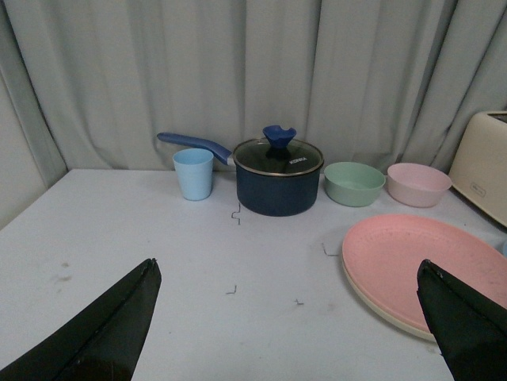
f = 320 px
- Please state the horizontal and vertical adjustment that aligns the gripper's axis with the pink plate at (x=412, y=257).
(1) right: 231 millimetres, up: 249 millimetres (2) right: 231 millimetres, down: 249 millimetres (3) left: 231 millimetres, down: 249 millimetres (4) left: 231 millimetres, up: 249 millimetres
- (2)
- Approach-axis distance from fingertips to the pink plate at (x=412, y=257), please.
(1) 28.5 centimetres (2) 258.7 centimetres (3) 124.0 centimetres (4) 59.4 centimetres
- (1)
